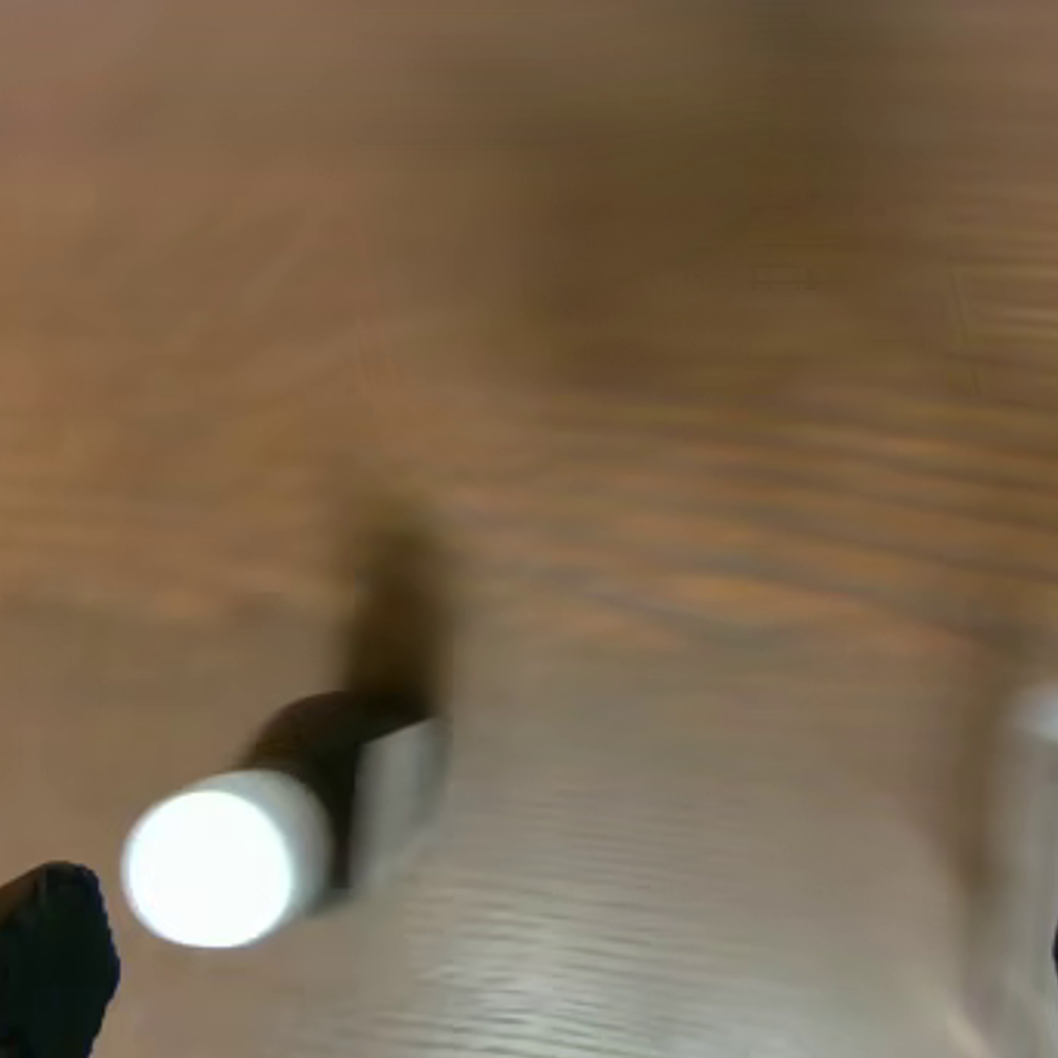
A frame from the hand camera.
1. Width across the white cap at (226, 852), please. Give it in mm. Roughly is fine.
38
